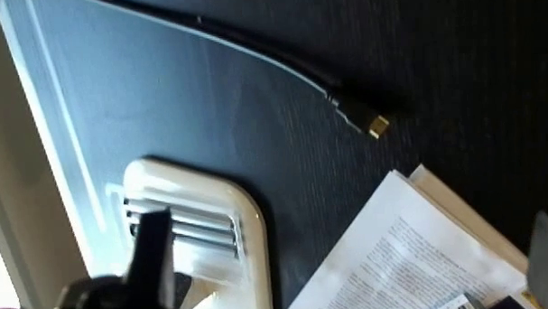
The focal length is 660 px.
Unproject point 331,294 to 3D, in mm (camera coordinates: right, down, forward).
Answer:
(49, 121, 575)

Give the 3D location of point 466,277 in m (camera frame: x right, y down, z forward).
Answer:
(0.139, 0.090, 0.489)

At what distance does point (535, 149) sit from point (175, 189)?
335 mm

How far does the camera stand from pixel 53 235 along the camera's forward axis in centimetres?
87.7

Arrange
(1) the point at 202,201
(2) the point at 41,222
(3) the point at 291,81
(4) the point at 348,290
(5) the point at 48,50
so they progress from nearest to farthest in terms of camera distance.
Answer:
(3) the point at 291,81 → (4) the point at 348,290 → (1) the point at 202,201 → (5) the point at 48,50 → (2) the point at 41,222

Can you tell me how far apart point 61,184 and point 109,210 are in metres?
0.08

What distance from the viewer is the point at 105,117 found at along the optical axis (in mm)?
675

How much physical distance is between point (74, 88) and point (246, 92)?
0.763 ft

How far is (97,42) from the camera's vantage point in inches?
24.94

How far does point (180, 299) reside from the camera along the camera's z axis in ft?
2.15

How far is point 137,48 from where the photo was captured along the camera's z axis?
0.60 m

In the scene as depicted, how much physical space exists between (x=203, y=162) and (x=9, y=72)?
0.30 m

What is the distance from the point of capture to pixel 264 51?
518 mm

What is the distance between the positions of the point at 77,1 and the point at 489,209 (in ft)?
1.37

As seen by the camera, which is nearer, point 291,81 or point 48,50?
point 291,81

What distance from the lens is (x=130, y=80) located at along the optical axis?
0.63 metres

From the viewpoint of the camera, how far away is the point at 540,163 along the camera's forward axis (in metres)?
0.43

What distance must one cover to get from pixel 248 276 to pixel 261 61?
207 millimetres

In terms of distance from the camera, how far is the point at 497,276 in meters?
0.47

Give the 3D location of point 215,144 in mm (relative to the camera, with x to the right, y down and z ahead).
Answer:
(-53, -9, 593)

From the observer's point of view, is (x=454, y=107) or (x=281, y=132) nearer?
(x=454, y=107)

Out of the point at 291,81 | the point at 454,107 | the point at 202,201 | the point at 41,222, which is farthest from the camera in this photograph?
the point at 41,222

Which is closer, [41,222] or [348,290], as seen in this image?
[348,290]
